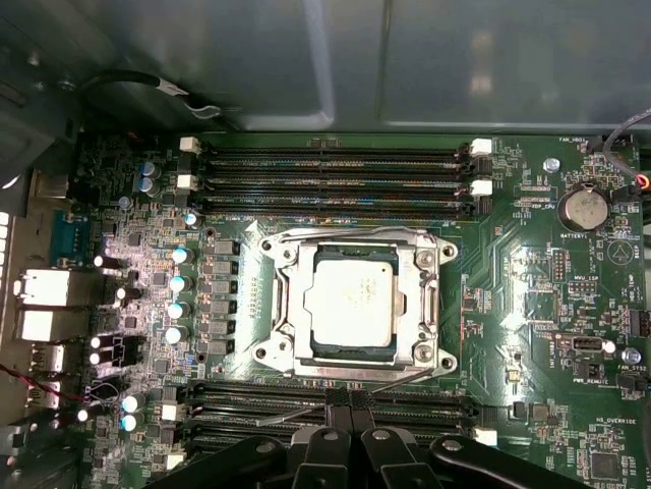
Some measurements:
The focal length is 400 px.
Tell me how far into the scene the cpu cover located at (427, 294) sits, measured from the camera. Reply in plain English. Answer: Along the camera's viewing axis, the cpu cover located at (427, 294) is 7.8 in out.
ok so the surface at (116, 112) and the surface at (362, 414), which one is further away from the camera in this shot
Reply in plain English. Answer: As for the surface at (116, 112) and the surface at (362, 414), the farther away is the surface at (116, 112).
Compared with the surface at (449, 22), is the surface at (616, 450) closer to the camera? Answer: Nope
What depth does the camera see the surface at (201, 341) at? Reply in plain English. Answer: The camera is separated from the surface at (201, 341) by 8.3 in.
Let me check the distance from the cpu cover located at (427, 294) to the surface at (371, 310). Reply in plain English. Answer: Taking depth into account, the cpu cover located at (427, 294) and the surface at (371, 310) are 1.1 in apart.
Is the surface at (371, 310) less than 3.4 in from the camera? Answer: Nope
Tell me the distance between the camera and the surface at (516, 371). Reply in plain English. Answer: Along the camera's viewing axis, the surface at (516, 371) is 7.7 in out.
